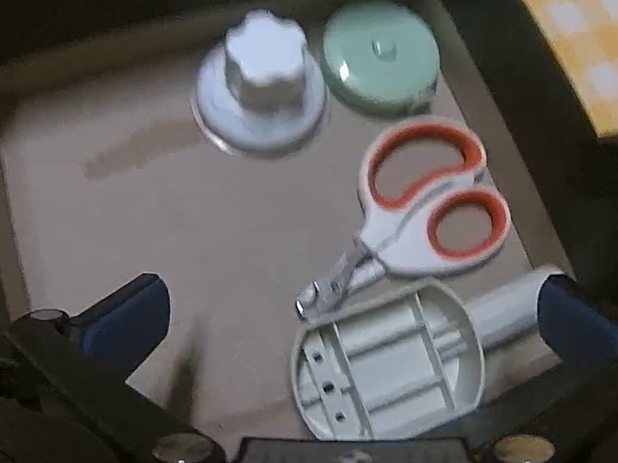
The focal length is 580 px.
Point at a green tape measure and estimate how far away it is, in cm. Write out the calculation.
Pixel: (380, 58)
Edges: (321, 59), (440, 59)
Span in the image = 440 - 321 = 119 px
Real span ≈ 5.0 cm
Distance = focal length × real span / span in the image = 580 × 5.0 / 119 = 24.4 cm
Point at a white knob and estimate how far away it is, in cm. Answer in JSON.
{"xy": [266, 77], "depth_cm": 19.5}
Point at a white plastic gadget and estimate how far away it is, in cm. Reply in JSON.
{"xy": [394, 356], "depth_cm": 18.9}
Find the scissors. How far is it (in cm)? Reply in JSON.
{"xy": [425, 209], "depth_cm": 21.8}
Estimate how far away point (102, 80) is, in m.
0.213
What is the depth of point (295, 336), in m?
0.181
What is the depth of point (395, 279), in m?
0.209
